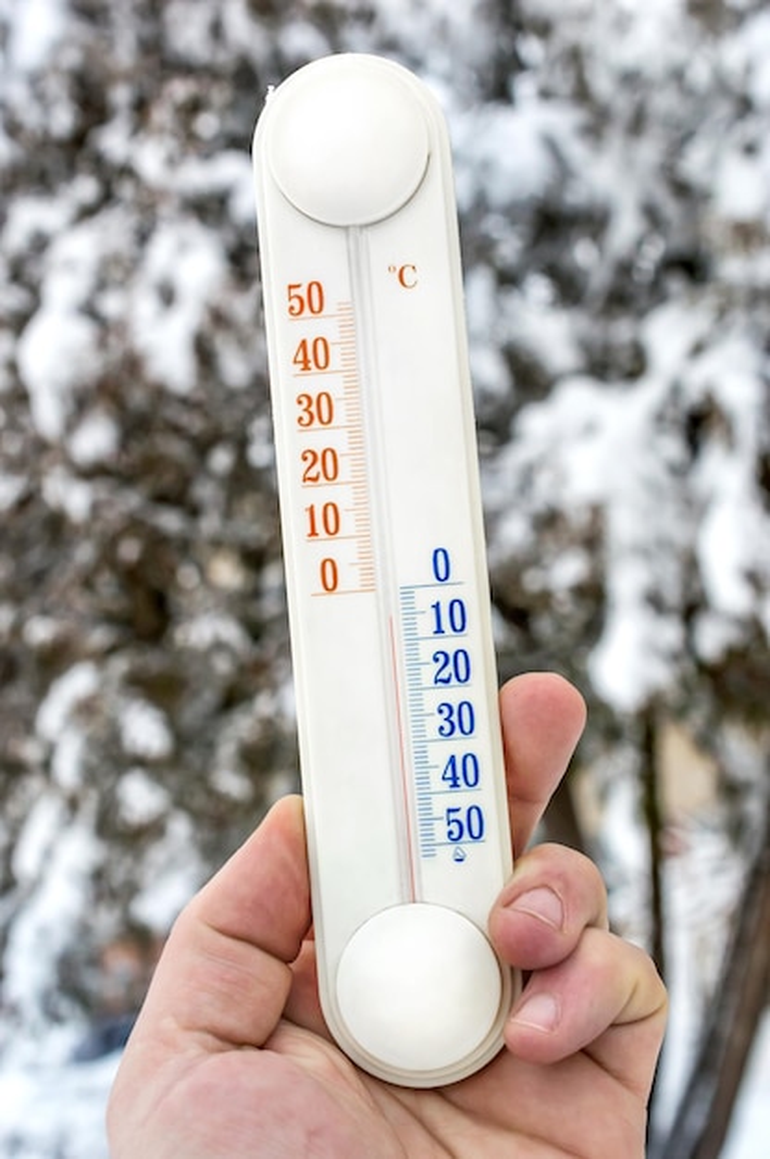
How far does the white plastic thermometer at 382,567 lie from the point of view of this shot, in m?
0.371
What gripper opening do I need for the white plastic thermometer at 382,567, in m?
0.038
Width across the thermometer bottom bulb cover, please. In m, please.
0.032
